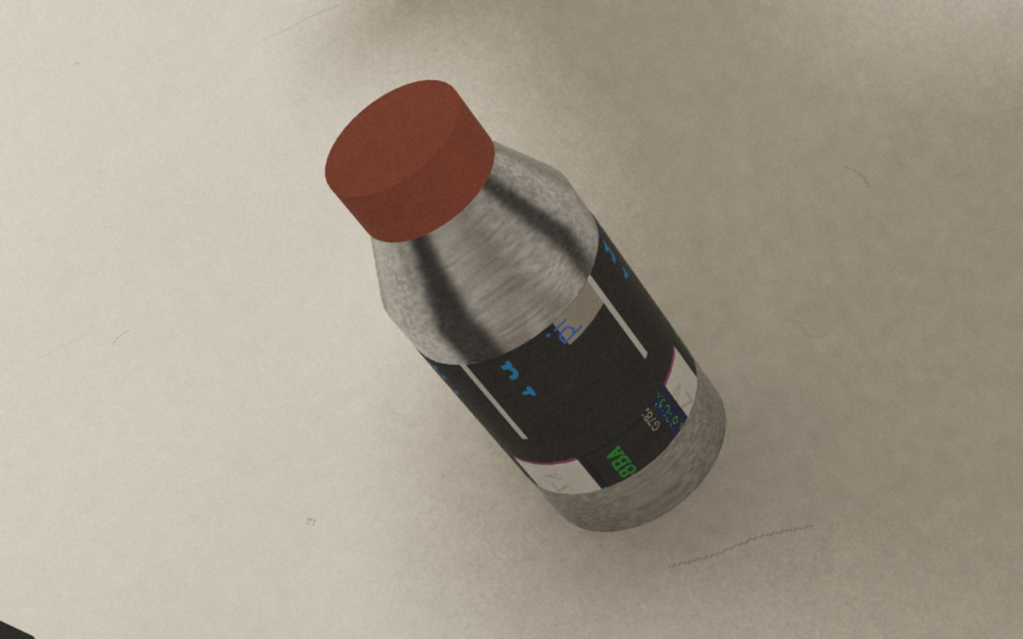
distance from camera to the bottle at 527,310?
Roughly 13.0 in
Depth reading at pixel 773,321?
Roughly 15.5 in
what is distance of pixel 529,210 to the camera
Roughly 13.0 in
Is the gap between the camera and pixel 1006,384 smaller than 31 in?
Yes
Distance of pixel 483,235 from the lens?
Roughly 12.8 in
What's the camera depth reading for pixel 599,513?
Roughly 14.6 in
How far from the camera would you say pixel 568,65 is?
Roughly 19.7 in
